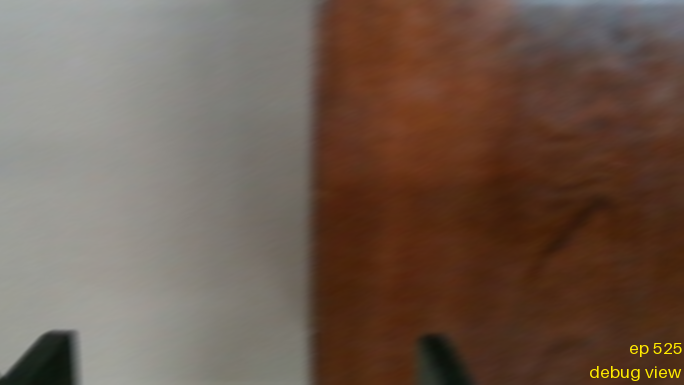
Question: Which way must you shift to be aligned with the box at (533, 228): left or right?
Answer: Right.

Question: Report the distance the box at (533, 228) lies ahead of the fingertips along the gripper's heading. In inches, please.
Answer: 6.3 in.

